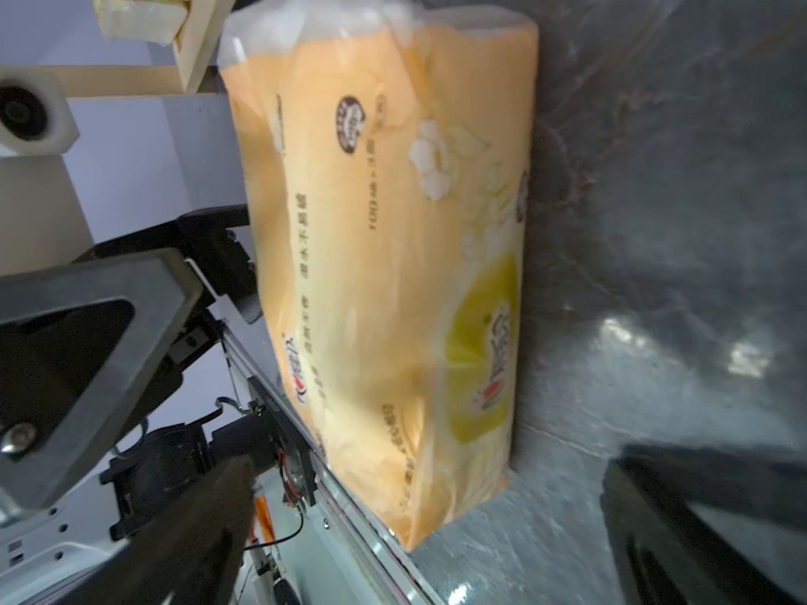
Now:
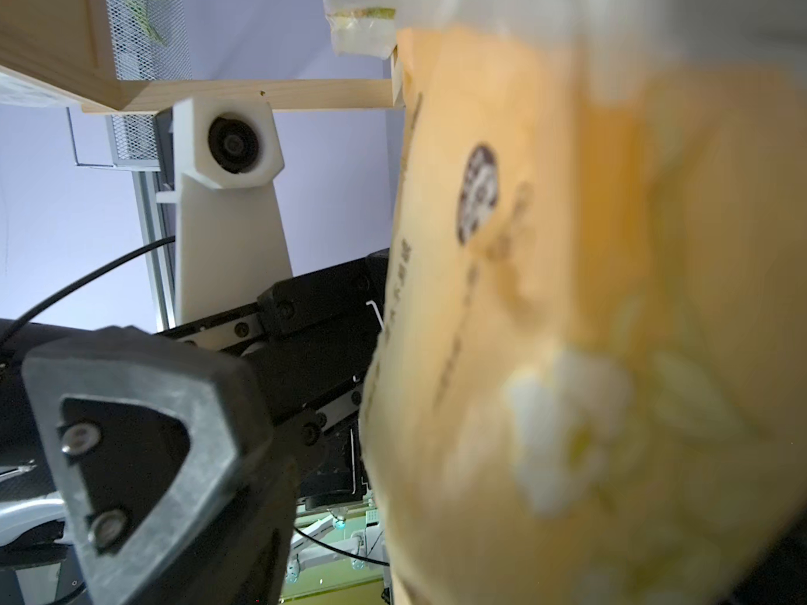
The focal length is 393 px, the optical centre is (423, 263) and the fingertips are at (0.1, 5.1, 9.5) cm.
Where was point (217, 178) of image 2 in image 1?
[10, 144]
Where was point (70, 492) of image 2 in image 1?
out of view
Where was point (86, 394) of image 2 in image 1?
out of view
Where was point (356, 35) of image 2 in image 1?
[134, 19]
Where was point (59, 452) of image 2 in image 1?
out of view
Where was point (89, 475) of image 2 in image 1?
out of view
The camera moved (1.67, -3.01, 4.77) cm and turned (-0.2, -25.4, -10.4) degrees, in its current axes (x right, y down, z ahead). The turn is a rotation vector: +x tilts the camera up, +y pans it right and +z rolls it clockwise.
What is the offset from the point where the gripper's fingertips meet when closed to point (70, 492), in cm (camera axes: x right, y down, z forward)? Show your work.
Match in image 1: out of view, so can't triangulate
Estimated depth: about 9.3 cm
Right of the camera: about -8.4 cm
Down from the camera: about 5.1 cm
From the fingertips = (right, down, depth) - fingertips = (-8.4, 5.1, 9.3) - (0.1, 5.1, 9.5) = (-8.5, 0.0, -0.2) cm
Between the fingers? no
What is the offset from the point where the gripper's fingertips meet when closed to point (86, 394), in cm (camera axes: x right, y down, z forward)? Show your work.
Match in image 1: out of view, so can't triangulate
Estimated depth: about 9.4 cm
Right of the camera: about -8.1 cm
Down from the camera: about 2.9 cm
From the fingertips = (right, down, depth) - fingertips = (-8.1, 2.9, 9.4) - (0.1, 5.1, 9.5) = (-8.2, -2.2, -0.1) cm
Between the fingers? no
